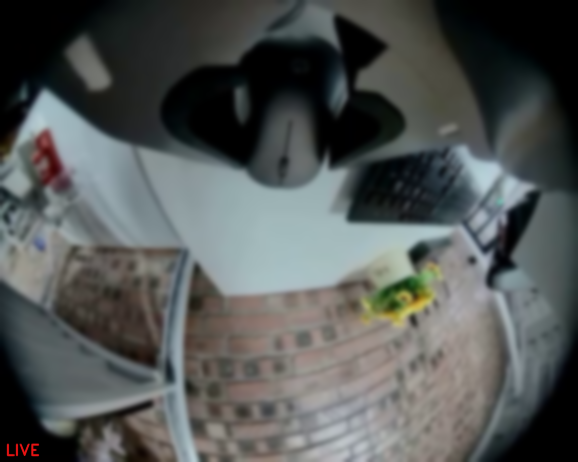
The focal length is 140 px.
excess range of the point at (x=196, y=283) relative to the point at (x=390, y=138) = 32.9 centimetres.
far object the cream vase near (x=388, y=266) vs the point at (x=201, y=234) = The cream vase near (x=388, y=266).
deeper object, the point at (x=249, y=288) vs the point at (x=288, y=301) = The point at (x=288, y=301).
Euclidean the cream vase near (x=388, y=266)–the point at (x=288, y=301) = 29.5 centimetres.
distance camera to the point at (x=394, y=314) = 24.3 centimetres.
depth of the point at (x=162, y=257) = 39.0 centimetres.
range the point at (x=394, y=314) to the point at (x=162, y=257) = 73.5 centimetres.
